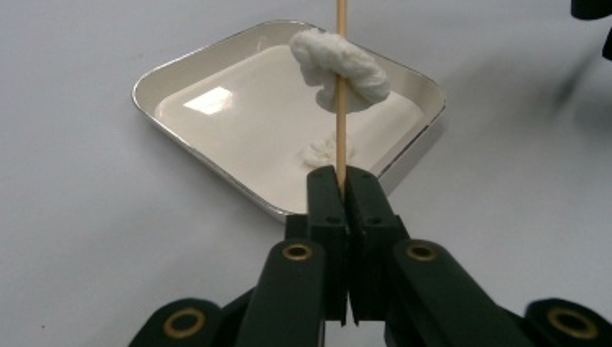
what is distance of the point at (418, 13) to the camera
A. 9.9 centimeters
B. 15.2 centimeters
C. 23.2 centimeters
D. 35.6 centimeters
D.

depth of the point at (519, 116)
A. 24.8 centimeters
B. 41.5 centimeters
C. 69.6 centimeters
A.

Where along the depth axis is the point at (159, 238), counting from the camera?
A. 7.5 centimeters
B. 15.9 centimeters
B.

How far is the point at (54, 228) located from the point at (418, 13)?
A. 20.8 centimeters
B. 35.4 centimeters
B.

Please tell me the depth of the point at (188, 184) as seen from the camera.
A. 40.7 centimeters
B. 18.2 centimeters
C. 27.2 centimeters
B.

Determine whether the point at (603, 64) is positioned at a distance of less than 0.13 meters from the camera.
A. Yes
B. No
B.

